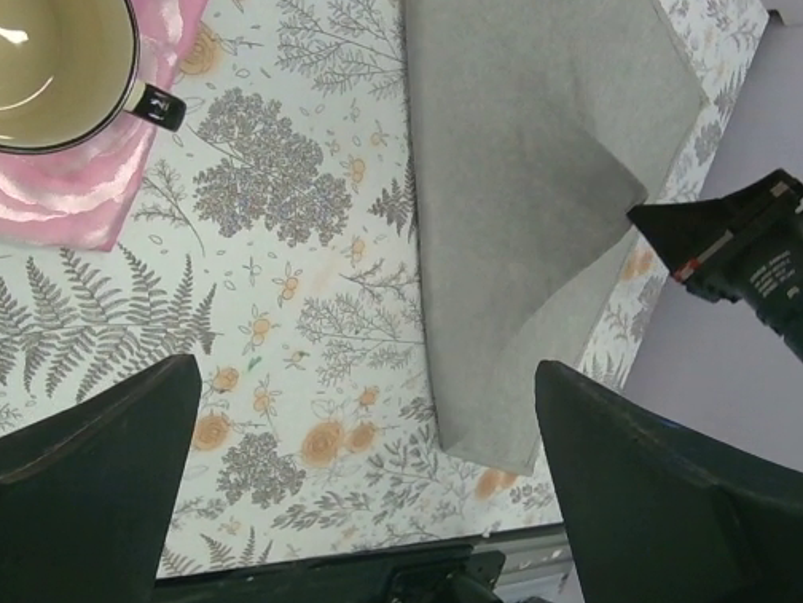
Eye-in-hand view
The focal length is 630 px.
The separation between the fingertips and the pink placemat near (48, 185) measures 23.8 cm.
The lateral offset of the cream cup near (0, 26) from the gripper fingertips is 16.7 cm left.
